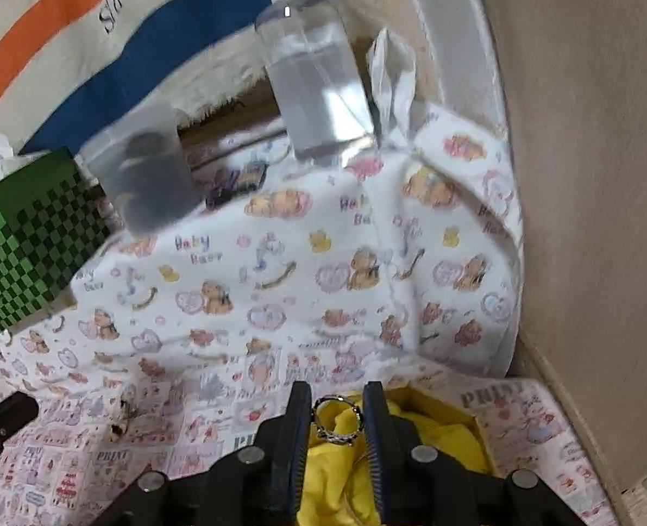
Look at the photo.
Depth of the spot at pixel (262, 518) from the viewer?
Options: 6 cm | 11 cm
=> 6 cm
Can you measure the spot at pixel (99, 74) to the spot at pixel (220, 229)?
Options: 14 cm | 24 cm
=> 24 cm
Give me the depth of the spot at pixel (422, 392).
Options: 34 cm | 18 cm | 5 cm | 10 cm
=> 18 cm
From the camera, how far is the spot at pixel (236, 270)?
Options: 55 cm | 25 cm | 5 cm | 12 cm
=> 25 cm
The spot at pixel (356, 83) vs the spot at pixel (583, 185): is the first one farther from the camera?
Options: No | Yes
=> Yes
Tell me how far into the scene the spot at pixel (99, 74) sits, measured from the camera.
Options: 115 cm | 25 cm | 54 cm
=> 25 cm
The spot at pixel (220, 229) — depth?
Options: 24 cm | 16 cm | 36 cm
=> 24 cm
